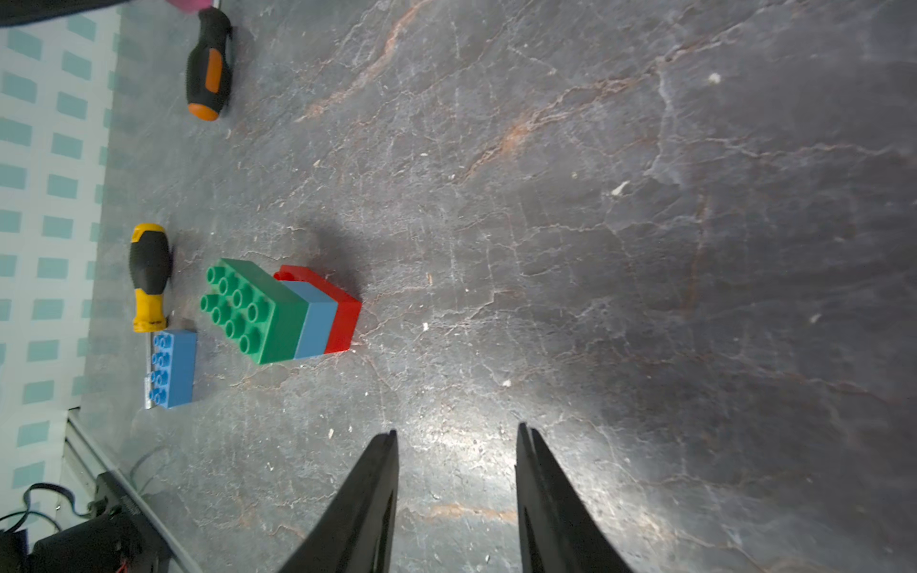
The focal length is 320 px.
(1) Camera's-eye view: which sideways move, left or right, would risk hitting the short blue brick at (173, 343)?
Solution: left
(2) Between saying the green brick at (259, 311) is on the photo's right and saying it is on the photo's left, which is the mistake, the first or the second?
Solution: the first
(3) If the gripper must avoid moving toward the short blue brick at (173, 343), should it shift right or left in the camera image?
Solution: right
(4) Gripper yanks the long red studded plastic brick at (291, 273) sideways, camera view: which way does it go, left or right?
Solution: right
